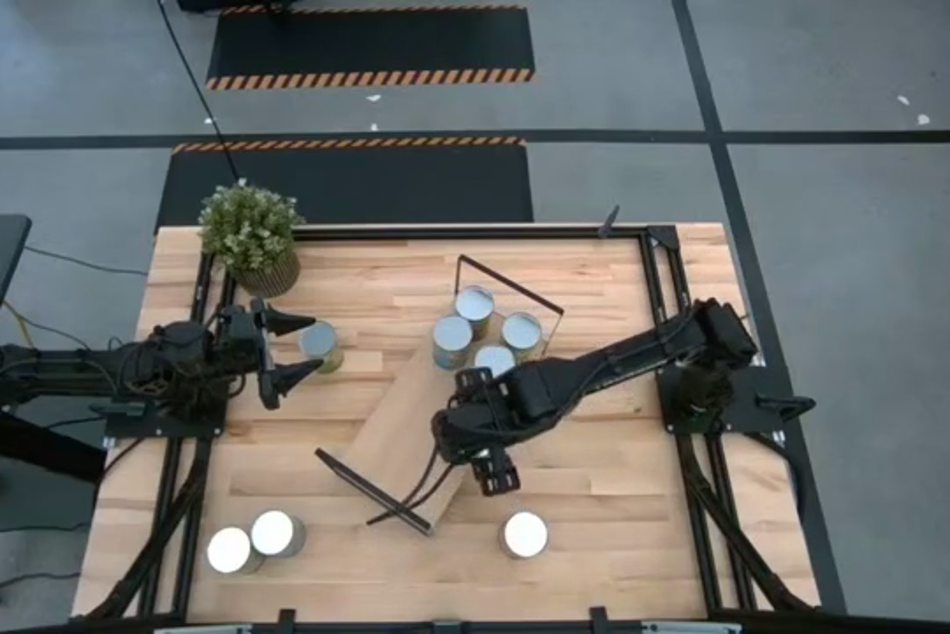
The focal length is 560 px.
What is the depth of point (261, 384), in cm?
80.0
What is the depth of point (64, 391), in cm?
87.2
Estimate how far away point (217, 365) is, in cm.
83.2
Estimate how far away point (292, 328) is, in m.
0.914
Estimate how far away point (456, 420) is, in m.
0.657
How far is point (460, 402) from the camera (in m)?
0.830
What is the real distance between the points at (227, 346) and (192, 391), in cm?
14.2
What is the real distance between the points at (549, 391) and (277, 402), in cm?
40.8
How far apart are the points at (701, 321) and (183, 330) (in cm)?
67.8
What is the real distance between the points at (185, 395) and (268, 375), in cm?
19.7
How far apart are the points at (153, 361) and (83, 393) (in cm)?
16.4
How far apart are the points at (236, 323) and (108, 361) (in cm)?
20.7
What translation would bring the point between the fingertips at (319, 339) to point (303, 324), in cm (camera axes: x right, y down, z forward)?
-3.1, -2.2, 2.5
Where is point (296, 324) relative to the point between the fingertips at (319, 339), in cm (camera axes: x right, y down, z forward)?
-4.2, -2.2, 2.3
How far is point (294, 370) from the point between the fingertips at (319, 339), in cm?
7.2
